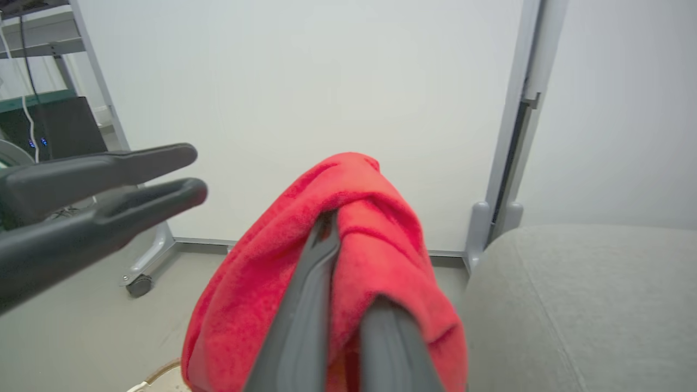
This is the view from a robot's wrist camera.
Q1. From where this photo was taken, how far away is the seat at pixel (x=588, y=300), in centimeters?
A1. 27.1 cm

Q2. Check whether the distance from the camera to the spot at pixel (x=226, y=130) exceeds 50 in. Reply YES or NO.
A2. NO

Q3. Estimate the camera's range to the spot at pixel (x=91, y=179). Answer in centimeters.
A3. 10.5 cm

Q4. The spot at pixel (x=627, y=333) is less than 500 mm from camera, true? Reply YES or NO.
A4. YES

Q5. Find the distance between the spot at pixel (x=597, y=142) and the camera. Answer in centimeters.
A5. 56.7 cm

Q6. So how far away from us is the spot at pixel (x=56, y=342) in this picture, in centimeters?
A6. 63.7 cm

